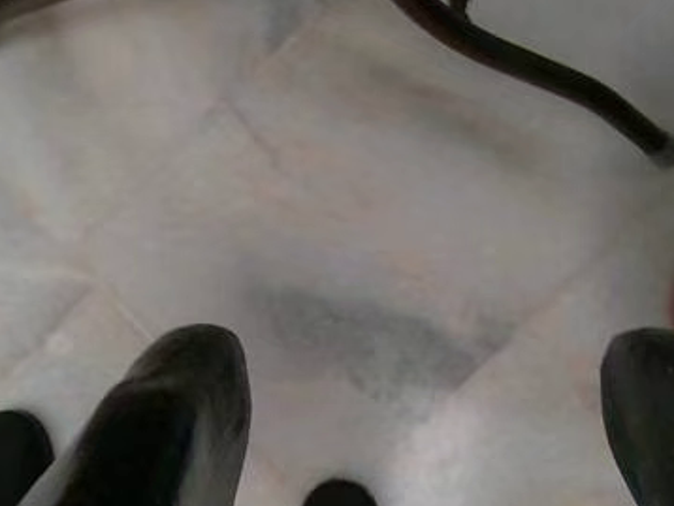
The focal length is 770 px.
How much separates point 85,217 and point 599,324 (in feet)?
1.462

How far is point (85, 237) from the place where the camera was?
0.654m

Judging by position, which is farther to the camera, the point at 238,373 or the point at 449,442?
the point at 449,442

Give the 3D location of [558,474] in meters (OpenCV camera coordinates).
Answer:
(0.178, 0.180, 0.606)

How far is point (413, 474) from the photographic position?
0.610 meters

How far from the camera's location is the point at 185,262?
0.647m

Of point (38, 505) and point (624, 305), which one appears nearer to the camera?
point (38, 505)

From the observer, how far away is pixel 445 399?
0.620m

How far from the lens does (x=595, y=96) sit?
1.860 ft

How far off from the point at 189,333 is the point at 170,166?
59.1cm

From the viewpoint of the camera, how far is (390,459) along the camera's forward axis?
61.2 centimetres

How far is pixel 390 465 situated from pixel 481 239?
0.664 feet

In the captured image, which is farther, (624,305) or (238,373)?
(624,305)

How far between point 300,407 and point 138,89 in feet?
1.035

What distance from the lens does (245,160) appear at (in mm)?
663

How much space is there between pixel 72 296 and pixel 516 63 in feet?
1.328

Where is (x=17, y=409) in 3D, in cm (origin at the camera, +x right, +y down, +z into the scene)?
(-27.1, 13.3, 62.5)

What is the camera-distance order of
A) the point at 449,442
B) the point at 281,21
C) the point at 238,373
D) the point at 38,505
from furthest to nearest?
the point at 281,21 → the point at 449,442 → the point at 238,373 → the point at 38,505

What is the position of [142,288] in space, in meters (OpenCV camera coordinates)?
(-0.167, 0.032, 0.643)

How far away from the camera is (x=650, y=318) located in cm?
62.6

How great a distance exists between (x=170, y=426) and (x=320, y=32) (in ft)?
2.125

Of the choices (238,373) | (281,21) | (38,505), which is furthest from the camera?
(281,21)

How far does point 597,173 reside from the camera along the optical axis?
25.51 inches
